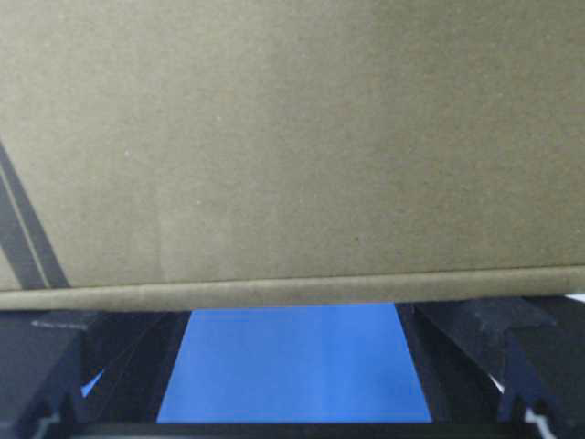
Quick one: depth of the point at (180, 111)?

Around 89 mm

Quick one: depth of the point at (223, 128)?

Around 90 mm

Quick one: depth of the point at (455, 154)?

Around 92 mm

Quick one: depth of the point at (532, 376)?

Around 84 mm

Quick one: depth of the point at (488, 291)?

Around 102 mm

